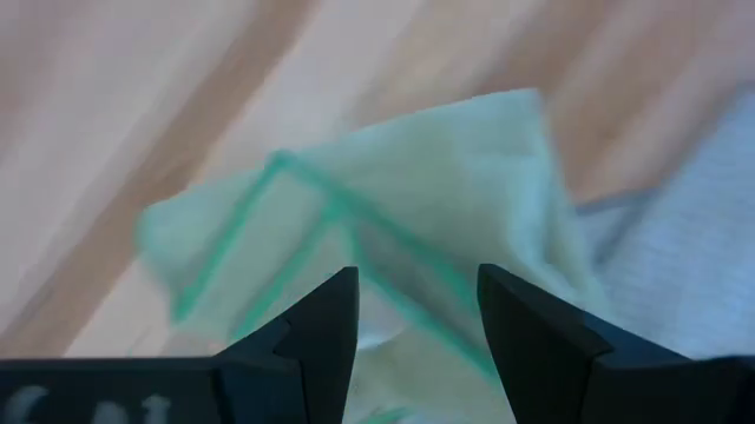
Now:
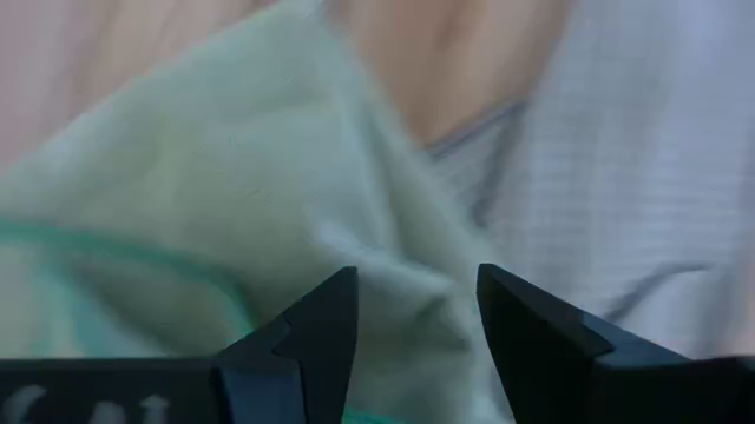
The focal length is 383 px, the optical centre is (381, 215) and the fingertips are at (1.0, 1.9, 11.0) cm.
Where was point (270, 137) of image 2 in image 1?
[488, 168]
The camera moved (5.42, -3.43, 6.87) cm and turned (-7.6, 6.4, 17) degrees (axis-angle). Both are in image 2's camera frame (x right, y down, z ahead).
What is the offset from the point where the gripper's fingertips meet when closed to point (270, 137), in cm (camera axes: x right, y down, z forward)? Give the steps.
Same point in image 1: (488, 168)
Lens distortion: small
Without the rotation = (488, 168) rotated by (7.6, -6.4, -17) degrees = (420, 94)
Disparity in x = 420 - 270 = 150 px
Pixels from centre = 420 - 381 = 39 px
Depth = (focal length * move right - pixels from centre * move ahead) / disparity = (383 * 5.42 - 39 * 6.87) / 150 = (2075.86 - 267.93) / 150 = 1807.93 / 150 = 12.1 cm
Right of the camera = (x - centre x) * depth / focal length = (270 - 381) * 12.1 / 383 = -3.5 cm
Down from the camera = (y - centre y) * depth / focal length = (137 - 215) * 12.1 / 383 = -2.5 cm
From the fingertips = (right, down, depth) - fingertips = (-3.5, -2.5, 12.1) - (1.0, 1.9, 11.0) = (-4.5, -4.4, 1.1) cm
Between the fingers? no
